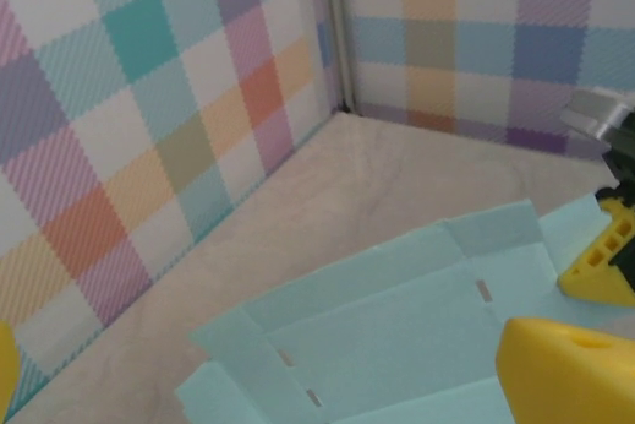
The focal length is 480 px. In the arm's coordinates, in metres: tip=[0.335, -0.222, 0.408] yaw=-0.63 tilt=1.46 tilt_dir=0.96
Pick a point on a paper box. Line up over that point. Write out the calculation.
Paper box: pixel (405, 321)
Where the gripper would land: below the picture
Error right in the picture ≈ 0.057 m
Error up in the picture ≈ 0.148 m
Picture right, in the arm's axes = (cos(yaw), sin(yaw)) = (cos(-0.63), sin(-0.63)) = (0.808, -0.589)
Picture up, in the arm's axes = (-sin(yaw), cos(yaw)) = (0.589, 0.808)
Move = error right × picture right + error up × picture up = 0.057 × (0.808, -0.589) + 0.148 × (0.589, 0.808) = (0.133, 0.086) m
Target = tip + move = (0.335, -0.222) + (0.133, 0.086) = (0.468, -0.136) m
Length of the move = √(0.133² + 0.086²) = 0.158 m
Lined up to begin with (within 0.02 m)? 0.158 ≥ 0.02, so no
